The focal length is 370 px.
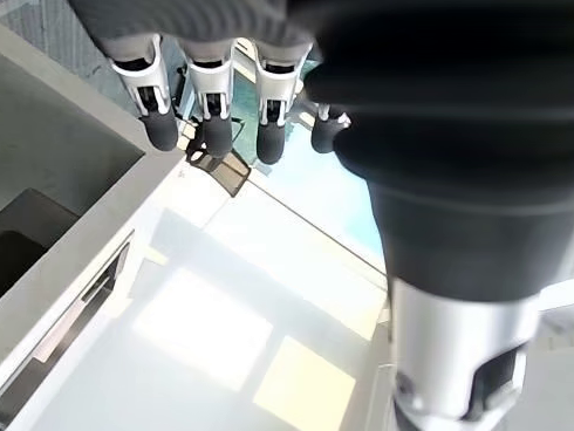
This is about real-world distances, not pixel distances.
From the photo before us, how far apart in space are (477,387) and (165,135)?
15.0cm

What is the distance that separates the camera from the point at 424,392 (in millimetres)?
101

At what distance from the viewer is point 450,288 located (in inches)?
2.90

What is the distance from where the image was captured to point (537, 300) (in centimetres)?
7.4

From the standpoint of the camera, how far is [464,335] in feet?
0.265

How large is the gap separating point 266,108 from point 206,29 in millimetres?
63

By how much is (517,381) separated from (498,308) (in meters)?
0.036

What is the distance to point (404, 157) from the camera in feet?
0.211

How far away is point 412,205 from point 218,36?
0.068 m

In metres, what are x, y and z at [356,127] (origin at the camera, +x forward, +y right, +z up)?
(0.072, 0.013, 0.017)

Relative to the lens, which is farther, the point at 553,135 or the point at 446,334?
the point at 446,334

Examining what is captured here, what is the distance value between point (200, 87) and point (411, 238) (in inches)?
4.75

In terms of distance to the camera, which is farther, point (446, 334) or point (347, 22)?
point (446, 334)

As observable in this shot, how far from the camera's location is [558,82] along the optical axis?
5.0cm

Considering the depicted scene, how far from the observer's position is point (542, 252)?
0.066 meters

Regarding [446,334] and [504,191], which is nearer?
[504,191]

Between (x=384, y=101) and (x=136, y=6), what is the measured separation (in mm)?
60

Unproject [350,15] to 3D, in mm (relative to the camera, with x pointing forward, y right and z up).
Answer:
(60, 10, 32)

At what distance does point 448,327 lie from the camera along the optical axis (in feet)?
0.265

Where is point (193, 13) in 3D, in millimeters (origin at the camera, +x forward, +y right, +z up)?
(86, -22, 47)

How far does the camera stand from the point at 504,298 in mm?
72
